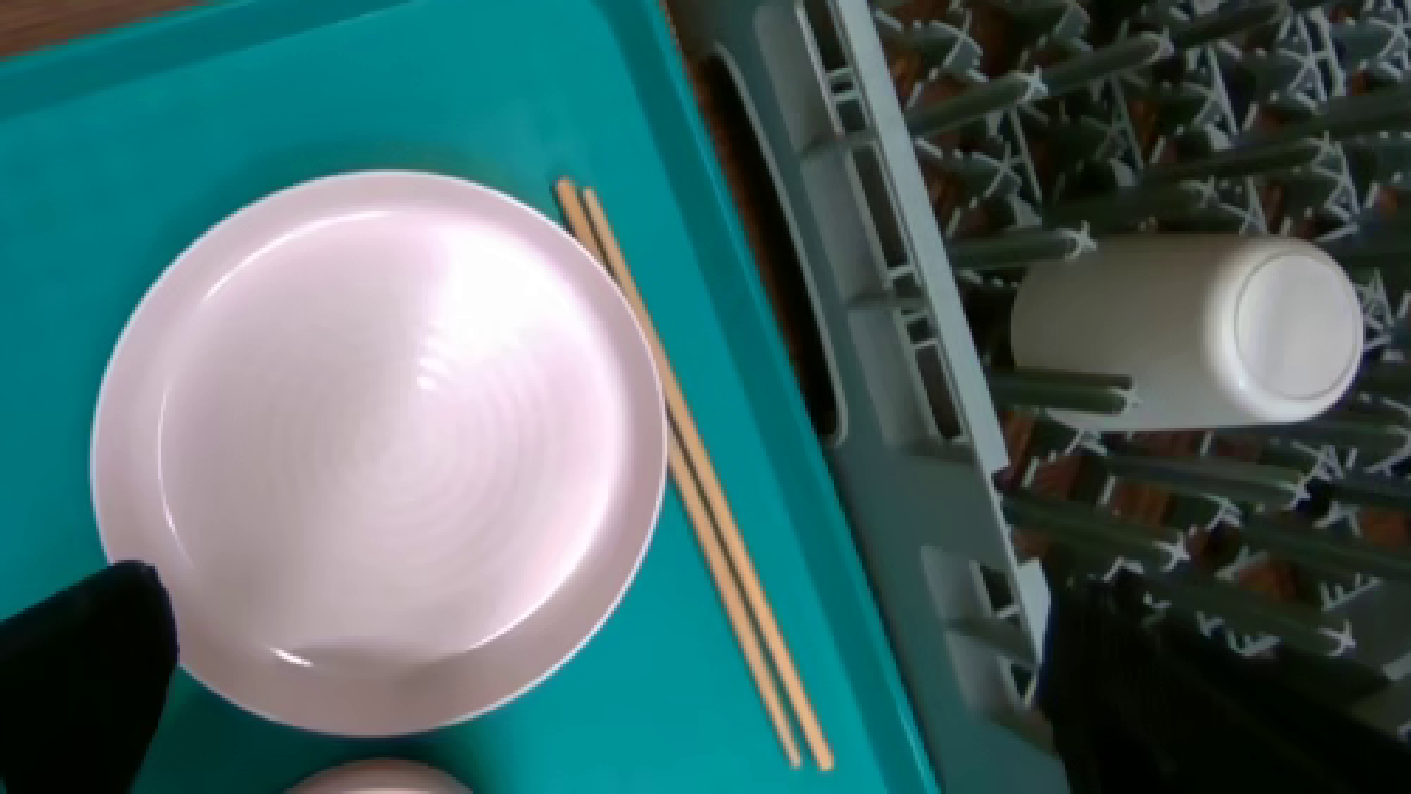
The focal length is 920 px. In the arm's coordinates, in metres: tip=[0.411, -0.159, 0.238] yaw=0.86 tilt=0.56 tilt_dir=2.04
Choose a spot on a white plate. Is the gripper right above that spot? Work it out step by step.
White plate: pixel (378, 457)
Where the gripper would land: (451, 424)
Gap right in the image ~ -0.024 m
Gap up in the image ~ -0.012 m
Image right, in the arm's axes = (cos(yaw), sin(yaw)) = (cos(0.86), sin(0.86)) = (0.652, 0.758)
Image up, in the arm's axes = (-sin(yaw), cos(yaw)) = (-0.758, 0.652)
Move = gap right * image right + gap up * image up = -0.024 * (0.652, 0.758) + (-0.012) * (-0.758, 0.652) = (-0.007, -0.026) m
Goal = tip + move = (0.411, -0.159) + (-0.007, -0.026) = (0.404, -0.185) m
Distance to move = sqrt((-0.007)**2 + (-0.026)**2) = 0.027 m
Lined up (within 0.02 m)? 0.027 >= 0.02, so no
